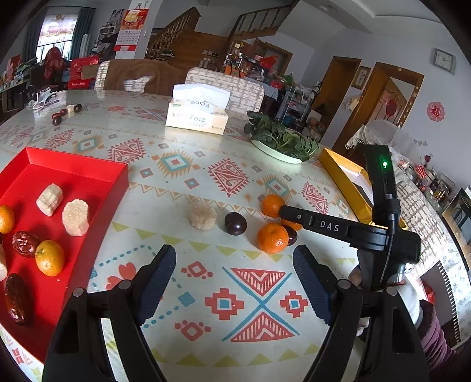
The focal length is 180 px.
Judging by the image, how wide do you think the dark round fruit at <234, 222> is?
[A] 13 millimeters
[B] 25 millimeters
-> B
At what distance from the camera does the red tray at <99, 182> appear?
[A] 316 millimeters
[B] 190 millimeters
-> B
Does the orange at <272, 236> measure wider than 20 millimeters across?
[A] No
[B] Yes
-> B
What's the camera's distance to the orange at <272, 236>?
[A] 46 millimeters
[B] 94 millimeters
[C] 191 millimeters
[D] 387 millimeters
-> C
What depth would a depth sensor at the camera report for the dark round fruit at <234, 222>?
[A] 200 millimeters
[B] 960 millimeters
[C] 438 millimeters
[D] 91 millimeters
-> A
